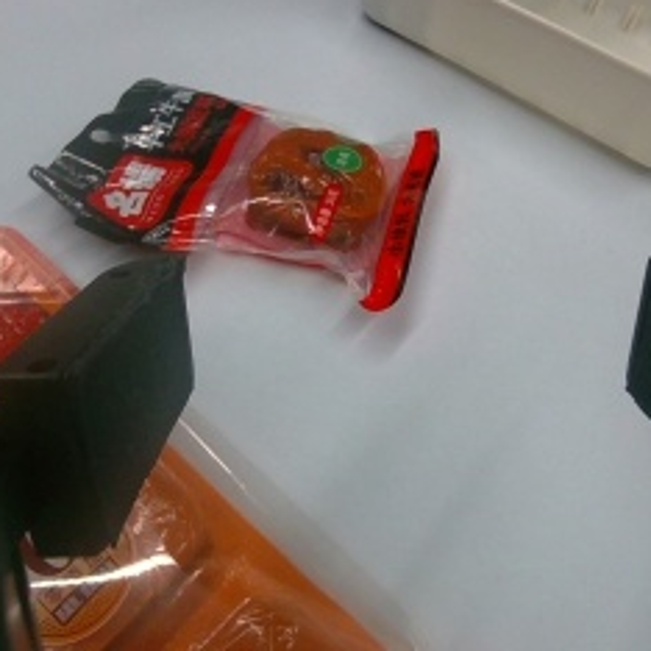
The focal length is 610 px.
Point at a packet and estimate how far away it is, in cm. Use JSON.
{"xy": [193, 171], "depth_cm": 25.7}
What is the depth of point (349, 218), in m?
0.245
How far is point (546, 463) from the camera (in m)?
0.218
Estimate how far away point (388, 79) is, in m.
0.335
